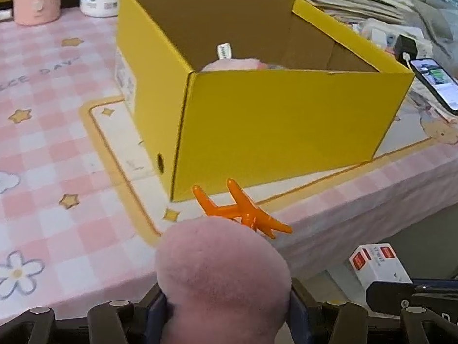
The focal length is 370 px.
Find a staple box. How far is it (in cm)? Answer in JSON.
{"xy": [378, 264], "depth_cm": 21.7}
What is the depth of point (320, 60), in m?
0.434
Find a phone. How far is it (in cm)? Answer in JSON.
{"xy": [442, 88], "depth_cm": 60.5}
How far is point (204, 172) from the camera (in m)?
0.288
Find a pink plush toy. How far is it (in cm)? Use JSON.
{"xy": [222, 301], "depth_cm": 11.7}
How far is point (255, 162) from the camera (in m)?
0.307
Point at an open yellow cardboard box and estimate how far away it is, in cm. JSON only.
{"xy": [259, 116], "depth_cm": 26.8}
